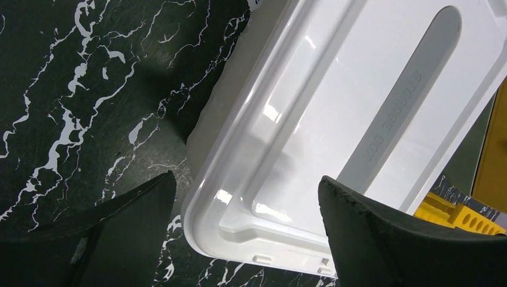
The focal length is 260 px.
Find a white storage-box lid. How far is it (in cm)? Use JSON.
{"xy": [360, 81], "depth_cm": 16.9}
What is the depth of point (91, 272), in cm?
7.0
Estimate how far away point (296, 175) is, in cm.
17.3
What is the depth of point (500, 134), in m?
0.364
